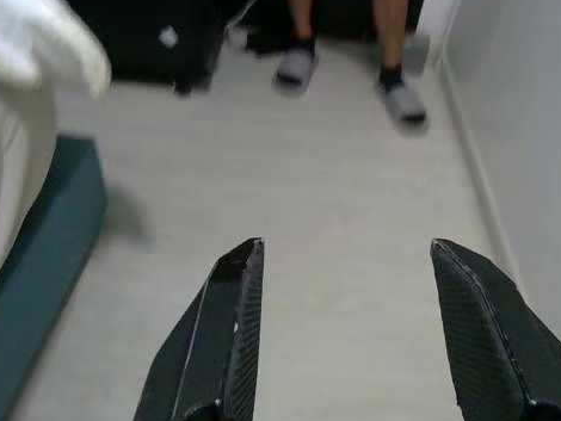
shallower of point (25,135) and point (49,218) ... point (25,135)
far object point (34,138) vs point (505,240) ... point (505,240)
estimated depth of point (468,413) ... 8.9 cm
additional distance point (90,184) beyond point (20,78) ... 36.1 cm
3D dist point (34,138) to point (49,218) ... 16.0 cm
